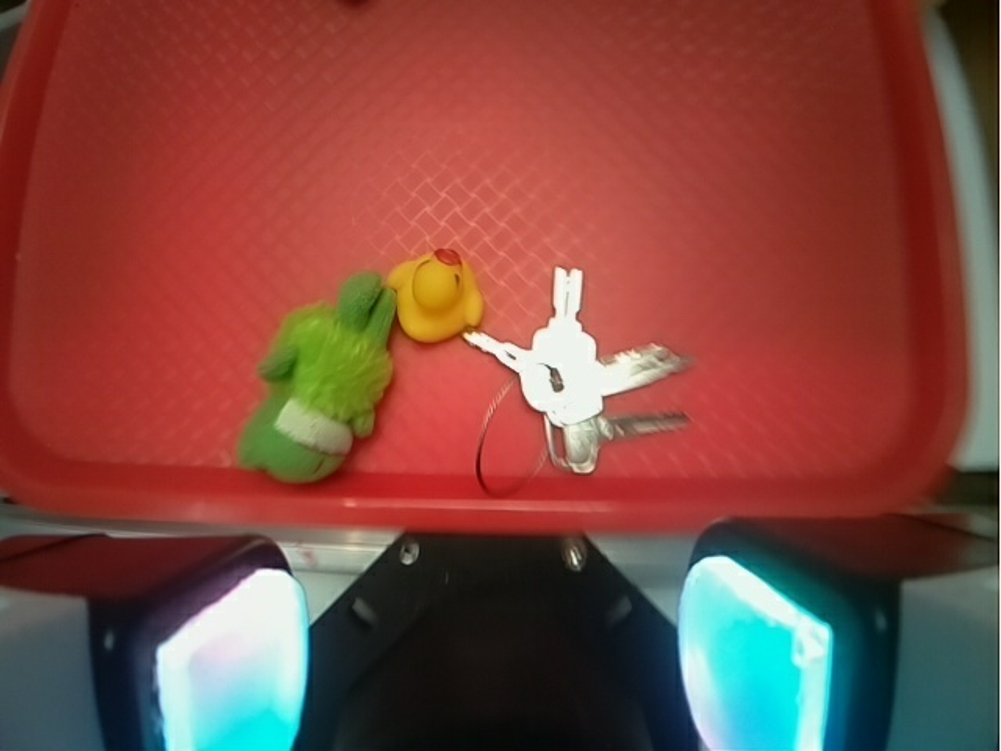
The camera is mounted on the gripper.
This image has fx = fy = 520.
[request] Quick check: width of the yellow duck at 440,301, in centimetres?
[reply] 3.1 centimetres.
